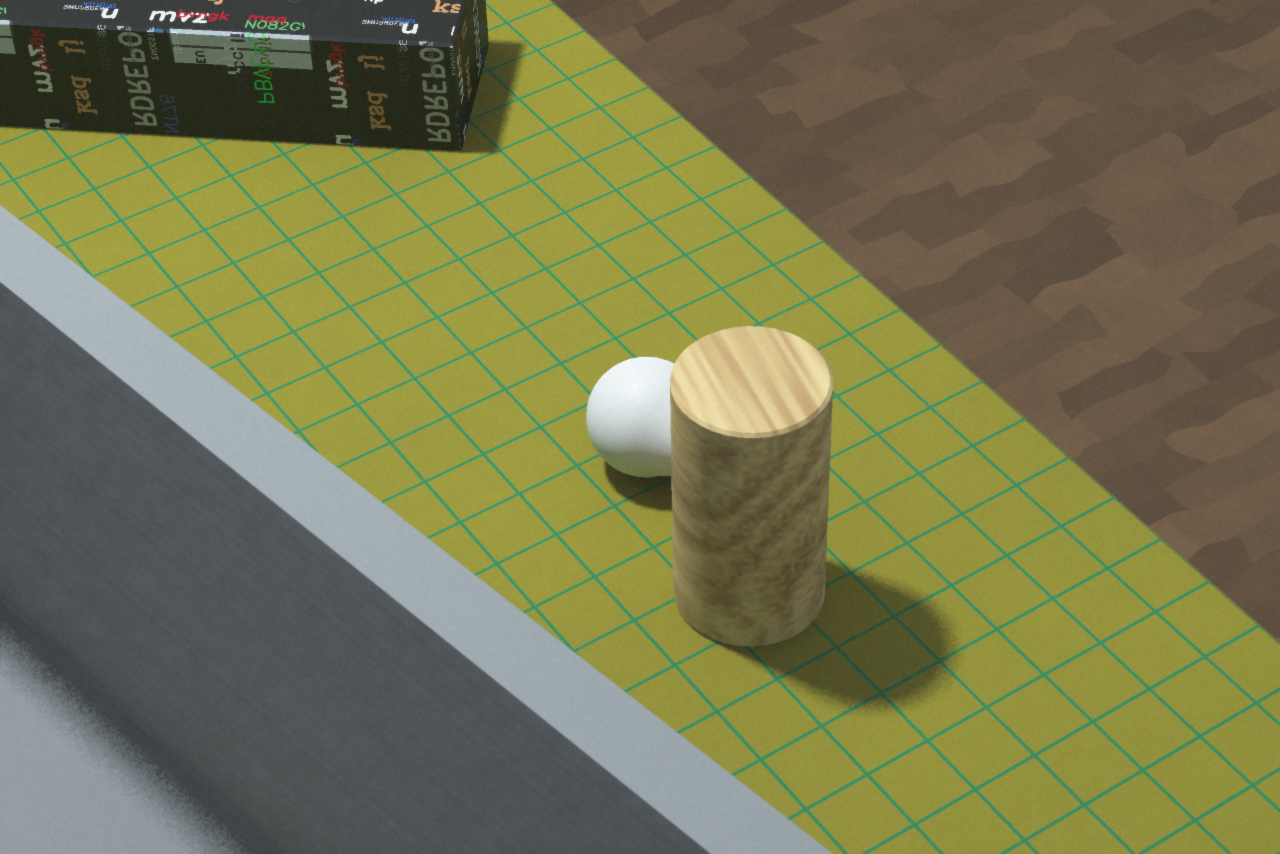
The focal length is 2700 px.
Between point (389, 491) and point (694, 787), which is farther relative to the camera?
point (389, 491)

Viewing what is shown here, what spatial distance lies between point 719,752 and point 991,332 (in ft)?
4.448

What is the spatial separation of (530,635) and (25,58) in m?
0.339

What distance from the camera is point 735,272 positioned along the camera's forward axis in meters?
0.681

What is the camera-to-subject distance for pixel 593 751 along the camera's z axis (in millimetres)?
418

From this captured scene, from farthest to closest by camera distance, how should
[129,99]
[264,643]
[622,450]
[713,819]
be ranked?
[129,99]
[622,450]
[264,643]
[713,819]

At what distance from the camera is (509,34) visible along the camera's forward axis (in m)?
0.756

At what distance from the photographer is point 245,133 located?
28.43 inches

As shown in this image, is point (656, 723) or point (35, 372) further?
point (35, 372)

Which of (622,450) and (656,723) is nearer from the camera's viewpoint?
(656,723)

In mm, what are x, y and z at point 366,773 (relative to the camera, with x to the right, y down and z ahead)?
(-50, 63, 490)

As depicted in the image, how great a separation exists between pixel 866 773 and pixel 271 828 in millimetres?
124

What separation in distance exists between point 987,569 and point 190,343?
0.205 meters

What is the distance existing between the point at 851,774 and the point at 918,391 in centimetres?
11.9

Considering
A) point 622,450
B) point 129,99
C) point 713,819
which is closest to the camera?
point 713,819

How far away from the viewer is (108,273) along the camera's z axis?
68.6 centimetres

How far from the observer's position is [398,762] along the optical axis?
1.563 feet

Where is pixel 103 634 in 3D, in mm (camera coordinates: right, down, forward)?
(-111, 43, 561)

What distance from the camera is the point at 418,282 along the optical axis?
2.234 ft

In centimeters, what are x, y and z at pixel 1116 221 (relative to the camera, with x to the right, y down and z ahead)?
(35.0, -15.1, 198.3)

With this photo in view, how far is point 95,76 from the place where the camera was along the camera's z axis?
714 mm

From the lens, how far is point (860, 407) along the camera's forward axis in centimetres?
64.5

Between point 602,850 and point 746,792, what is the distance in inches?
1.27
